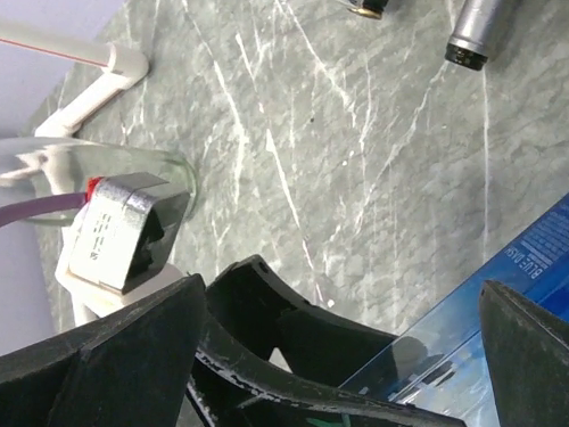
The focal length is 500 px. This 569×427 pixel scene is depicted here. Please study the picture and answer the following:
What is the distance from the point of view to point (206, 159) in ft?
1.79

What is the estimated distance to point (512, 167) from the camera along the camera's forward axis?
323mm

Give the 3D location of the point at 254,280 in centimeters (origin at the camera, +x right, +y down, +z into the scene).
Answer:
(-1.5, 3.5, 26.3)

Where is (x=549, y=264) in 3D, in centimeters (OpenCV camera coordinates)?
(11.0, 2.1, 19.1)

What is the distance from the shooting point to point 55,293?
0.79 meters

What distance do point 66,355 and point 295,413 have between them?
4.60 inches

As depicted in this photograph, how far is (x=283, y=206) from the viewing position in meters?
0.47

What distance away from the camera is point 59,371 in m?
0.09

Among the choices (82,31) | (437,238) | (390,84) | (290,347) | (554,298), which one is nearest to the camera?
(554,298)

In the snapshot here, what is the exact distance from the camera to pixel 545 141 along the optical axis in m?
0.31

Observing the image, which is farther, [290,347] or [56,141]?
[56,141]

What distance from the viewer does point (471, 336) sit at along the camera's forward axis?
0.616 feet

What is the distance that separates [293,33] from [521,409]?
42.2cm

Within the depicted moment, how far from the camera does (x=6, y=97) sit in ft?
2.63

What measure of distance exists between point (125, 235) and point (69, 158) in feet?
0.96

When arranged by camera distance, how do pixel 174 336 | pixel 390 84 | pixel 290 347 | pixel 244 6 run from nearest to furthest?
pixel 174 336, pixel 290 347, pixel 390 84, pixel 244 6

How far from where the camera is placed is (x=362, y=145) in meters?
0.41

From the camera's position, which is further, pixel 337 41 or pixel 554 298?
pixel 337 41

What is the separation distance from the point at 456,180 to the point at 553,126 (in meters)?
0.08

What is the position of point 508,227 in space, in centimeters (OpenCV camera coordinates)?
(15.5, 0.9, 32.4)

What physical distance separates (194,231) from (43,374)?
1.576 feet

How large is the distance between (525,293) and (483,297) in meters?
0.07
